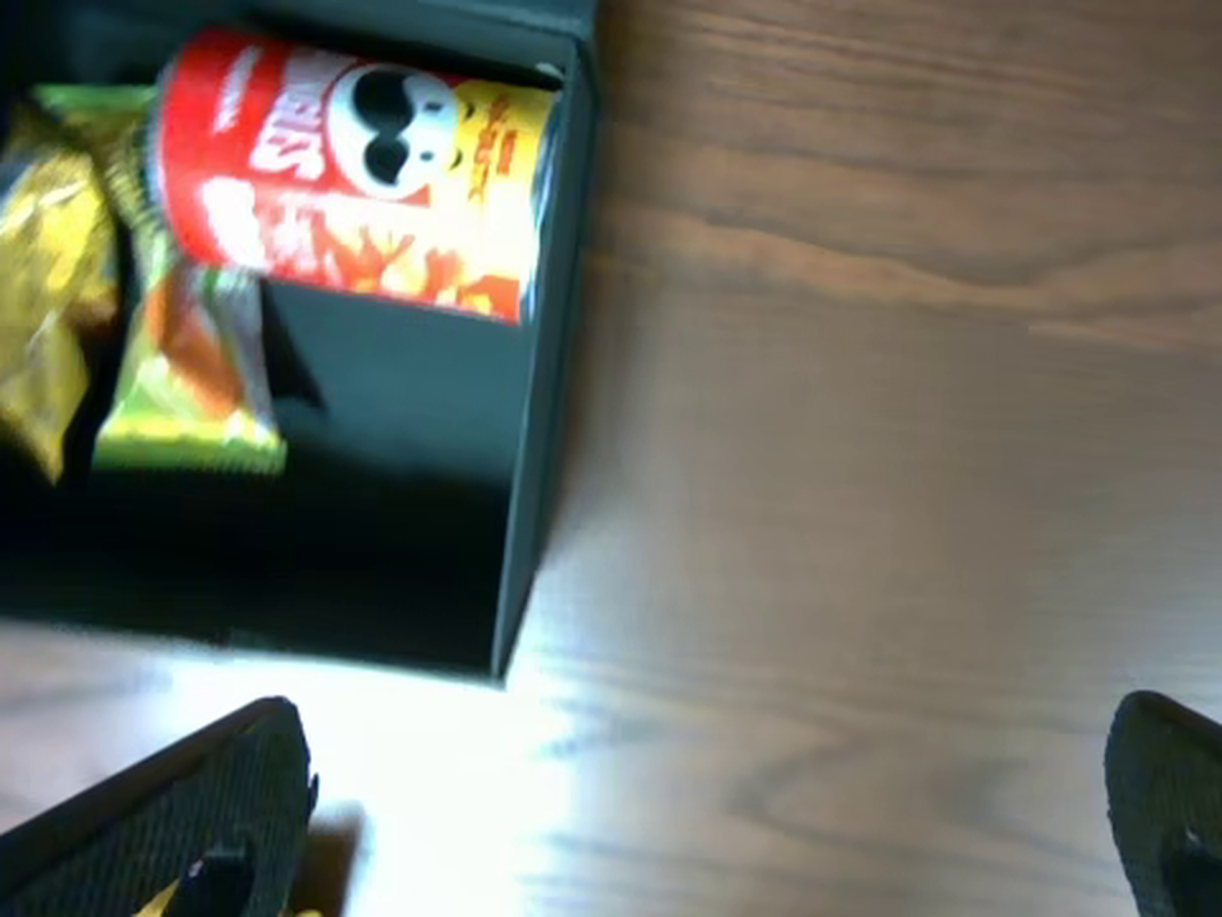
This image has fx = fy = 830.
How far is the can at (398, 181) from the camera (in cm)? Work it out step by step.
Physical span ~ 9.9 cm
Edge pixels: (153, 136), (539, 208)
Apparent span = sqrt((539 - 153)**2 + (208 - 136)**2) = 393 px
Distance from the camera = focal length * physical span / apparent span = 830 * 9.9 / 393 = 20.9 cm
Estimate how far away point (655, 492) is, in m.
0.315
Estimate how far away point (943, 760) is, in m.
0.352
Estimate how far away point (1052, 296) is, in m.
0.306
